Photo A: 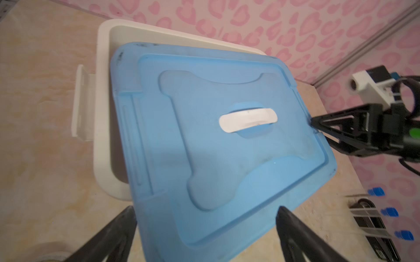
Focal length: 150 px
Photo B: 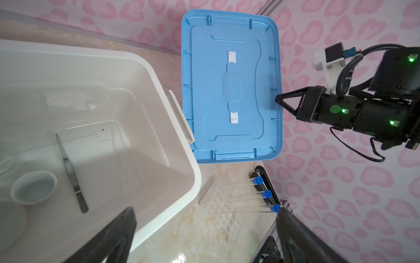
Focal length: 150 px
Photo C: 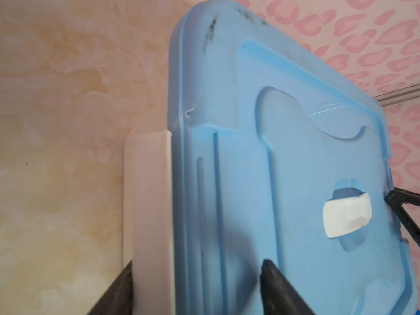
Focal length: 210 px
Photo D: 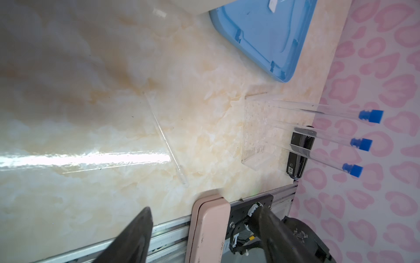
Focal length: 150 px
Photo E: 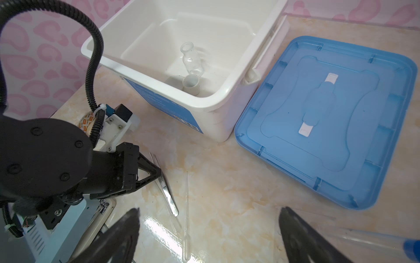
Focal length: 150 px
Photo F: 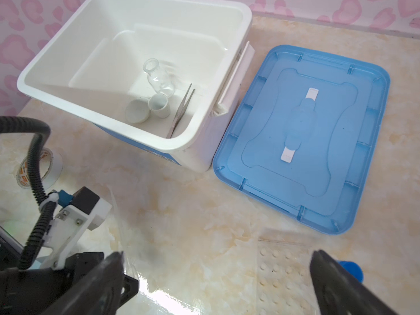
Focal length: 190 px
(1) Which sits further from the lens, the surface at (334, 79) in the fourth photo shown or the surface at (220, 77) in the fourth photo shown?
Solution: the surface at (334, 79) in the fourth photo shown
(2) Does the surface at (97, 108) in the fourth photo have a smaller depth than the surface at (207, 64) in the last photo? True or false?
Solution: true
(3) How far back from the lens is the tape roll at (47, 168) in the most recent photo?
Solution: 45.5 centimetres
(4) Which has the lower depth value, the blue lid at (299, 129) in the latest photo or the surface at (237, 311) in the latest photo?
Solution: the surface at (237, 311) in the latest photo
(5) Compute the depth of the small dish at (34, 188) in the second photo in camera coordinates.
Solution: 21.6 centimetres
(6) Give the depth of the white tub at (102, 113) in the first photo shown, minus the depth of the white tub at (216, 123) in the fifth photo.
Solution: -8.9 centimetres
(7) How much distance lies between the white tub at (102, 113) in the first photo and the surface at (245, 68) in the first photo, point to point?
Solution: 22.3 centimetres
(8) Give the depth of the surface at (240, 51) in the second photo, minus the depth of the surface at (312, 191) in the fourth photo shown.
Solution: -18.5 centimetres
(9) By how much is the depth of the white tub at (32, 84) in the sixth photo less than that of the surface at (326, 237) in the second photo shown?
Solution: 27.6 centimetres
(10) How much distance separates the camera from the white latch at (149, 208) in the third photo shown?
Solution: 7.8 centimetres
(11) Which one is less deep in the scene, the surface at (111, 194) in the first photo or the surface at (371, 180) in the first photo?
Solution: the surface at (111, 194) in the first photo
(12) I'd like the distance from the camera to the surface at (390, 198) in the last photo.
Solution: 29.9 centimetres
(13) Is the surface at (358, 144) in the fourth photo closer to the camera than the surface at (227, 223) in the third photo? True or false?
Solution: false
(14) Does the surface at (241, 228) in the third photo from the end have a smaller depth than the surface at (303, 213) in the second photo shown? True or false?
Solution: true
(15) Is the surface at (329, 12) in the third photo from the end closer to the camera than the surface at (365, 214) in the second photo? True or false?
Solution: true
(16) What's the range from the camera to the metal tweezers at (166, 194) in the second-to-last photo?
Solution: 30.6 centimetres
